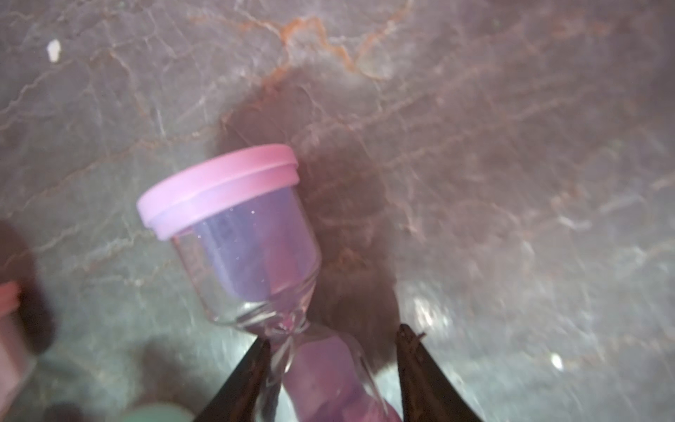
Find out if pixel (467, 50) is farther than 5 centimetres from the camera Yes
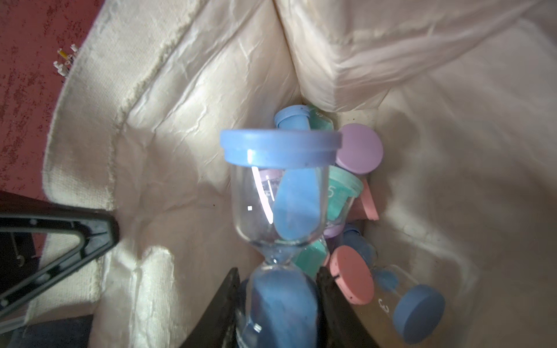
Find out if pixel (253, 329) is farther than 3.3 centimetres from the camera Yes
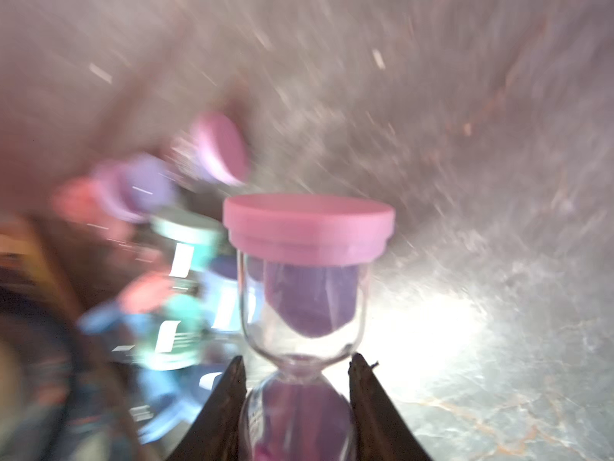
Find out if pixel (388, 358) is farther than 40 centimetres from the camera No
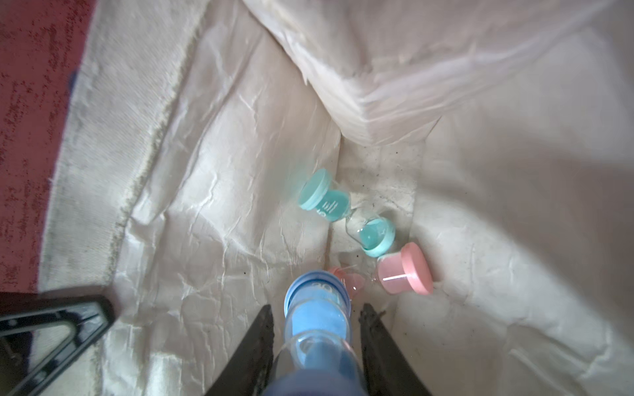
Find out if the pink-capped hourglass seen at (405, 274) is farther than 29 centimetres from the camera No
